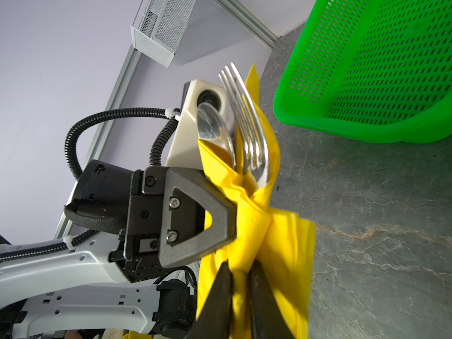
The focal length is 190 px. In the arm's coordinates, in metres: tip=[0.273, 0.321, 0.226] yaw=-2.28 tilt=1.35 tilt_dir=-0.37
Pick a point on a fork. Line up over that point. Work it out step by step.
Fork: pixel (250, 128)
Going straight down, the gripper lands at: (417, 299)
Gap right in the image: about 0.042 m (measured in the arm's xy plane; from this camera angle, the point appears left of the landing spot)
Gap up in the image: about 0.046 m
Image right, in the arm's axes = (cos(yaw), sin(yaw)) = (cos(-2.28), sin(-2.28)) = (-0.651, -0.759)
Image up, in the arm's axes = (-sin(yaw), cos(yaw)) = (0.759, -0.651)
Move = gap right * image right + gap up * image up = 0.042 * (-0.651, -0.759) + 0.046 * (0.759, -0.651) = (0.008, -0.062) m
New position = tip + move = (0.273, 0.321) + (0.008, -0.062) = (0.281, 0.259) m
Length of the move = sqrt(0.008^2 + (-0.062)^2) = 0.063 m
Lined up to begin with (within 0.02 m)? 0.063 >= 0.02, so no
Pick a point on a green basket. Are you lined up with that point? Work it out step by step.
Green basket: pixel (393, 67)
Going straight down, the gripper lands at: (417, 299)
Gap right in the image: about 0.108 m (measured in the arm's xy plane; from this camera angle, the point appears left of the landing spot)
Gap up in the image: about 0.257 m
Image right, in the arm's axes = (cos(yaw), sin(yaw)) = (cos(-2.28), sin(-2.28)) = (-0.651, -0.759)
Image up, in the arm's axes = (-sin(yaw), cos(yaw)) = (0.759, -0.651)
Move = gap right * image right + gap up * image up = 0.108 * (-0.651, -0.759) + 0.257 * (0.759, -0.651) = (0.125, -0.249) m
New position = tip + move = (0.273, 0.321) + (0.125, -0.249) = (0.398, 0.072) m
Length of the move = sqrt(0.125^2 + (-0.249)^2) = 0.279 m
Lined up (within 0.02 m)? 0.279 >= 0.02, so no
